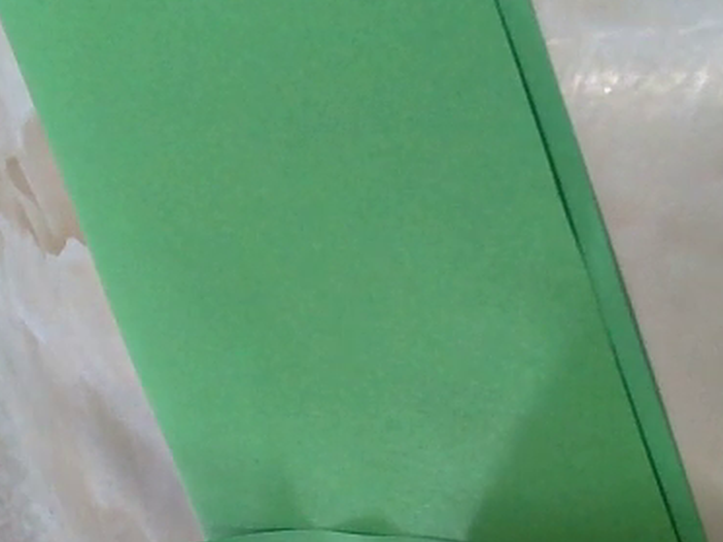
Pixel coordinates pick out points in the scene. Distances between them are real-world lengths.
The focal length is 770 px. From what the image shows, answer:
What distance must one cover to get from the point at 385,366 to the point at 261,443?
0.037 meters

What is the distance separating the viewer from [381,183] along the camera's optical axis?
7.7 centimetres

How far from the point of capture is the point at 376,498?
0.094 meters

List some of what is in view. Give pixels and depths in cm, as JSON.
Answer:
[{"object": "sheet", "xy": [327, 208], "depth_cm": 8.5}]

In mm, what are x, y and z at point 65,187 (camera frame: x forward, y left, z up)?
(143, 53, 15)

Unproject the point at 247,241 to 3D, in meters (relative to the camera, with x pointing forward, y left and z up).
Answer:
(0.100, 0.014, 0.004)

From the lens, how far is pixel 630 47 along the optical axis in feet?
0.176

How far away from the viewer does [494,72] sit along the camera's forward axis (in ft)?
0.206

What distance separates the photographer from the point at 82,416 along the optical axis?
0.588 feet

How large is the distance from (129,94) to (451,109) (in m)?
0.063

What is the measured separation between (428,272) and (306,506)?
0.049 meters

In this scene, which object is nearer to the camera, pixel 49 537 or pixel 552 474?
pixel 552 474

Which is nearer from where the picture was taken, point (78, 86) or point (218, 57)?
point (218, 57)

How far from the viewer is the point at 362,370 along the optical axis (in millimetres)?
88

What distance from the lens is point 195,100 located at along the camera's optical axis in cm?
10.0

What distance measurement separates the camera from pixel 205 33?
0.094 metres

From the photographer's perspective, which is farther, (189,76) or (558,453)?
(189,76)

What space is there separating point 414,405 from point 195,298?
4.6cm
